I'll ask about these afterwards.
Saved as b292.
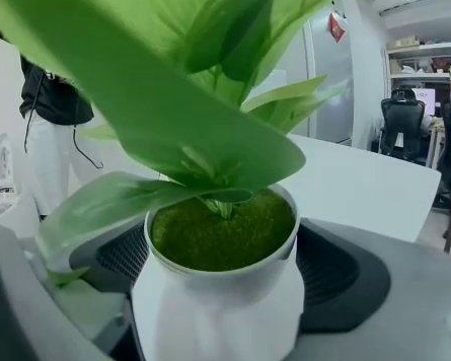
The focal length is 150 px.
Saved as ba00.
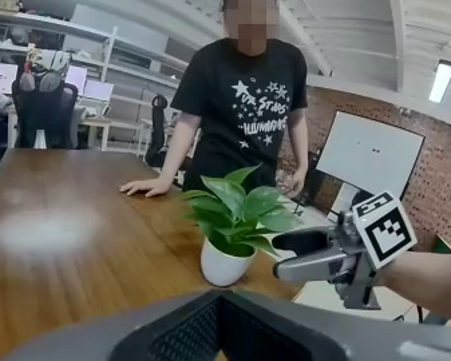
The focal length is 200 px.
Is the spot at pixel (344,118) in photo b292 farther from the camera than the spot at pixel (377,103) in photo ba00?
no
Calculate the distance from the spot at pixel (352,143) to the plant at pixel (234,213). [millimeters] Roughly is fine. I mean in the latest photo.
approximately 2683 mm
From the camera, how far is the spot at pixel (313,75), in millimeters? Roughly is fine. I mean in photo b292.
approximately 566 mm
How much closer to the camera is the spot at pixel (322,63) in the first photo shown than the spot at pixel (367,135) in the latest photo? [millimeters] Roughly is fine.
1696 mm
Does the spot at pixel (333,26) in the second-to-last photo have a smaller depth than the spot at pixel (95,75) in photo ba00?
yes
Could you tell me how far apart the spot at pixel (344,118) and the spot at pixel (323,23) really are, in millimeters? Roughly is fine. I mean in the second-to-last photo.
approximately 582 mm
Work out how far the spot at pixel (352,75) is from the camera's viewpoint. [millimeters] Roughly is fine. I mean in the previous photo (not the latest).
approximately 683 mm
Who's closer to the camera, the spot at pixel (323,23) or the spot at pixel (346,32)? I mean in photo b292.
the spot at pixel (323,23)
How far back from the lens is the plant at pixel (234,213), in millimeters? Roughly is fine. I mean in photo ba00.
approximately 302 mm
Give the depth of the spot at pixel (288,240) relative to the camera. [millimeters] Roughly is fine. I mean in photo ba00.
approximately 319 mm
